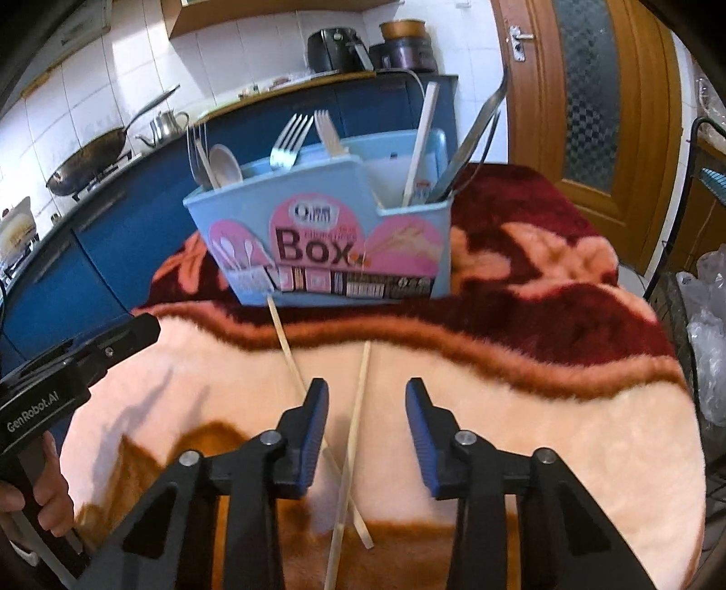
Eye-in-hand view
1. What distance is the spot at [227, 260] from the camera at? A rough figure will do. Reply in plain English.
The spot at [227, 260] is at a depth of 20cm.
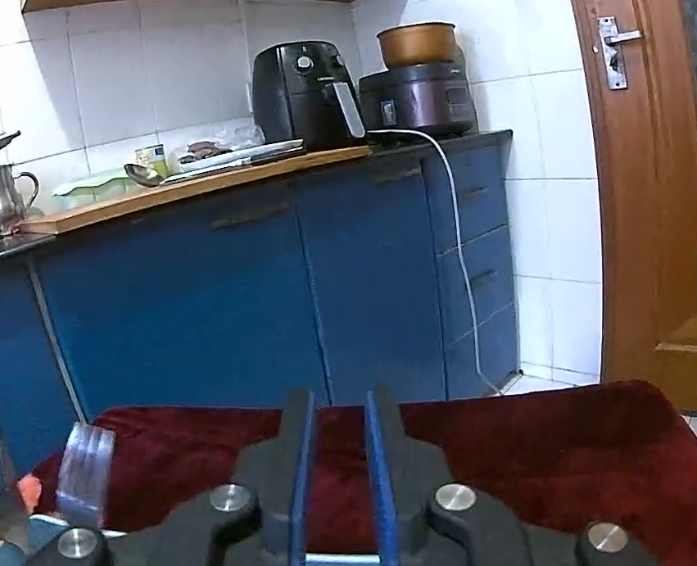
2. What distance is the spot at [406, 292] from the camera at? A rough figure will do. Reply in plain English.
The spot at [406, 292] is at a depth of 113cm.
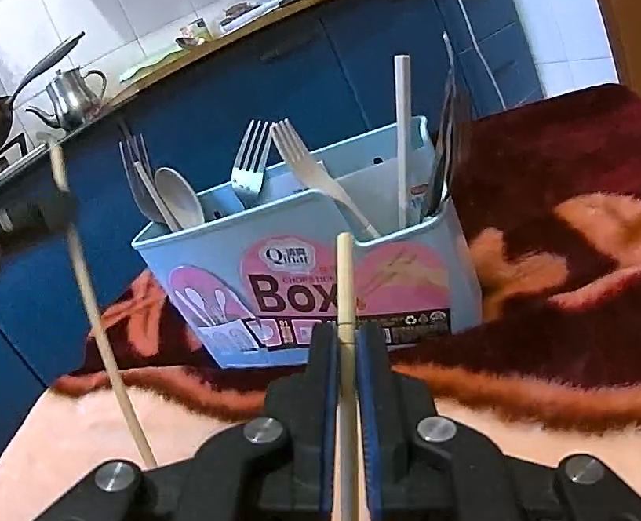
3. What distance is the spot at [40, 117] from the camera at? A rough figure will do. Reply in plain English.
The spot at [40, 117] is at a depth of 101cm.
